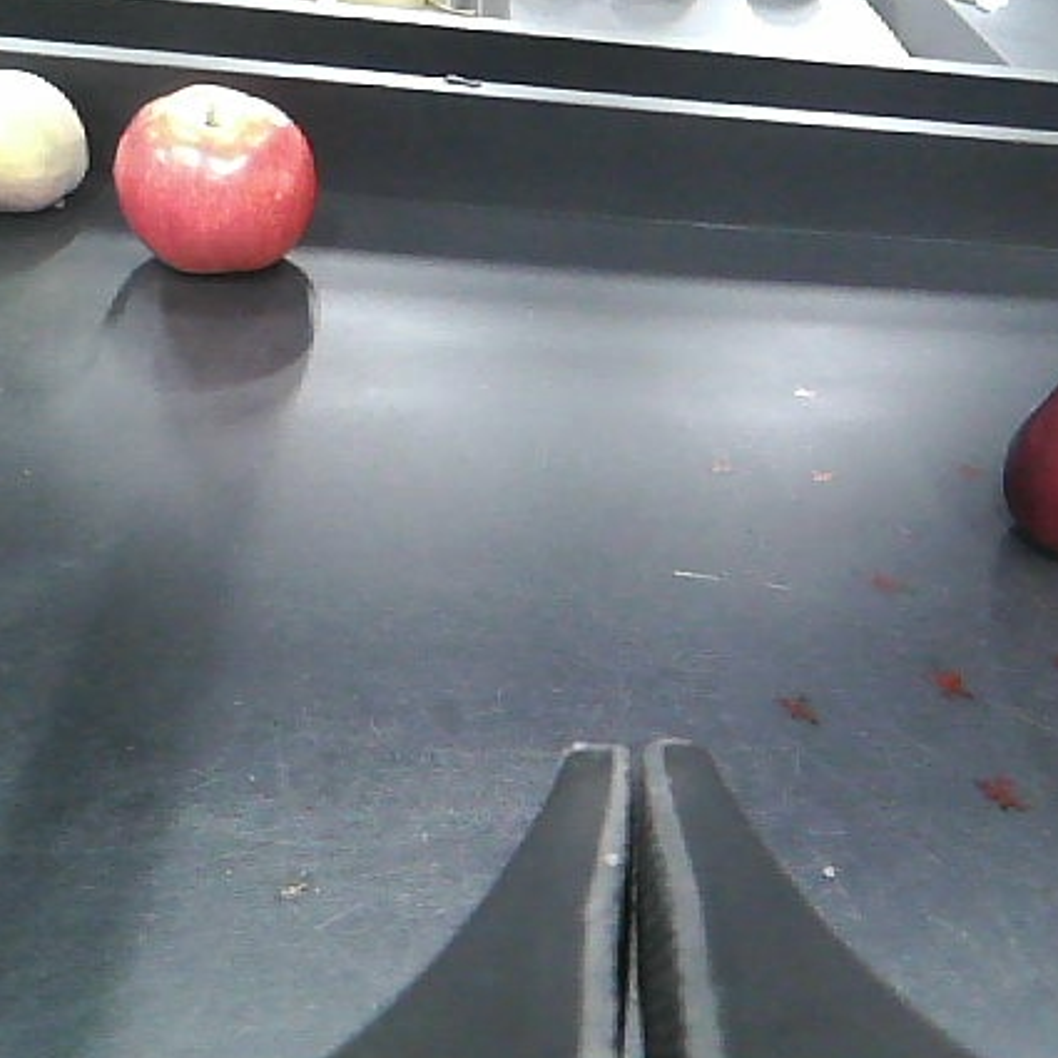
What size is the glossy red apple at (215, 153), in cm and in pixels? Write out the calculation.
Actual size ≈ 9.8 cm
Edges: (215, 85), (215, 272)
Apparent size = 272 − 85 = 187 px
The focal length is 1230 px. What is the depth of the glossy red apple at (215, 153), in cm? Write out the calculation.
Distance from the camera = focal length × actual size ÷ apparent size = 1230 × 9.8 ÷ 187 = 64.5 cm
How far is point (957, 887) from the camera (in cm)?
40.1
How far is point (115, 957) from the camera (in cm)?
34.9
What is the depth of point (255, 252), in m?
0.664
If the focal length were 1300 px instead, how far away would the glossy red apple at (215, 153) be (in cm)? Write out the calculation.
Distance from the camera = focal length × actual size ÷ apparent size = 1300 × 9.8 ÷ 187 = 68.1 cm
